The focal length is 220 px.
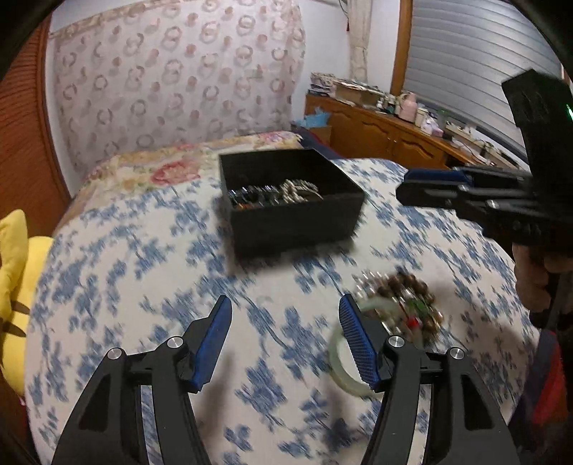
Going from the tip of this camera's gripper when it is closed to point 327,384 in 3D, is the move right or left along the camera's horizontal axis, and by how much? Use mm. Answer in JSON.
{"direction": "right", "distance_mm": 29}

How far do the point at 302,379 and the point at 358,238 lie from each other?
163mm

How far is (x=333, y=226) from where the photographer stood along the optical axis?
0.211 metres

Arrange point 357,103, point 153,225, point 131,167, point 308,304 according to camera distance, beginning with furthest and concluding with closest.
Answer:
point 357,103
point 131,167
point 153,225
point 308,304

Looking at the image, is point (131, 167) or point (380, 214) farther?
point (131, 167)

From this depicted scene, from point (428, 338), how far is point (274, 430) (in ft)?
0.469

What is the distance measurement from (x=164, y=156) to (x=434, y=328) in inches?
53.40

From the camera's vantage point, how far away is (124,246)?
0.201 m

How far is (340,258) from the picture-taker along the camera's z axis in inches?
8.43

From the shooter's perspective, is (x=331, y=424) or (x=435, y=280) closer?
(x=331, y=424)

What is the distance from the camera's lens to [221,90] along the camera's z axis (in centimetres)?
155.1

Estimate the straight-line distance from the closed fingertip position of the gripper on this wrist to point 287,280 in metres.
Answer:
0.060

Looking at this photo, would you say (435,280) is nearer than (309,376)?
No

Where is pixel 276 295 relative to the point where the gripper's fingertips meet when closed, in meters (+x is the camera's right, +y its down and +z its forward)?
(-0.008, 0.009, 0.047)

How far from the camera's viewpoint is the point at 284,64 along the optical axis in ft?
5.120

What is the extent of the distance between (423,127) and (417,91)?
57.7 cm

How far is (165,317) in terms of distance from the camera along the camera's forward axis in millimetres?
152

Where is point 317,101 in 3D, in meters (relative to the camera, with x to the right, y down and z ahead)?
(0.309, -1.382, 1.812)

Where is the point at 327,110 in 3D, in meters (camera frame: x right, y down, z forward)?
(0.379, -1.228, 1.746)

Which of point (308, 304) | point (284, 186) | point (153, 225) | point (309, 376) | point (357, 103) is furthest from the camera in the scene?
point (357, 103)

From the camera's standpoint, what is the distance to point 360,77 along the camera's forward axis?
5.191 ft

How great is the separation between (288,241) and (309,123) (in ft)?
6.054

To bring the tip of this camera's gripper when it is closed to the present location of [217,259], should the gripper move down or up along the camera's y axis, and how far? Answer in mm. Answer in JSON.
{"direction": "up", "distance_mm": 20}

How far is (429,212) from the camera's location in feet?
0.988

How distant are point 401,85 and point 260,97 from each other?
4.365 feet

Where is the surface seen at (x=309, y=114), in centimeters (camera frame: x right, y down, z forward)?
(24.5, -132.4, 197.8)

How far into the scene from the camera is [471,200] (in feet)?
0.327
